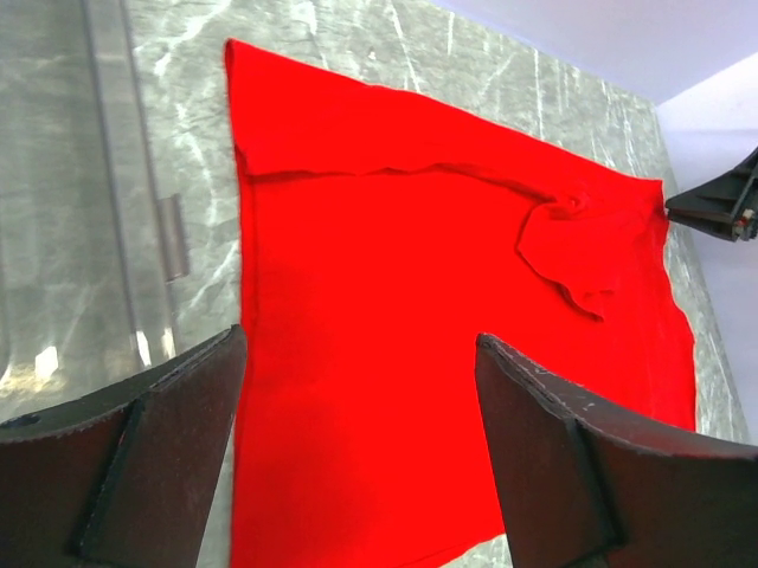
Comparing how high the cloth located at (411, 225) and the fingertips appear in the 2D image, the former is higher.
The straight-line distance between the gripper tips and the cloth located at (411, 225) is 252 mm.
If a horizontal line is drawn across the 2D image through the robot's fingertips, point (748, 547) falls below it.
